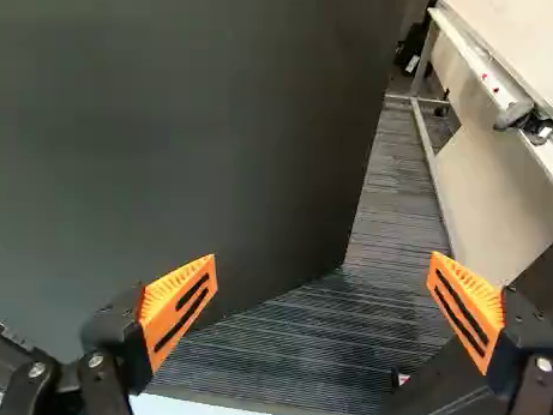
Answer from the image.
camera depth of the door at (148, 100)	48.6 cm
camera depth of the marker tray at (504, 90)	78.3 cm
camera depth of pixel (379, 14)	50.5 cm
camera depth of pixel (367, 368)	90.8 cm
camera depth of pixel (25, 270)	62.8 cm
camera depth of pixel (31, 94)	43.2 cm
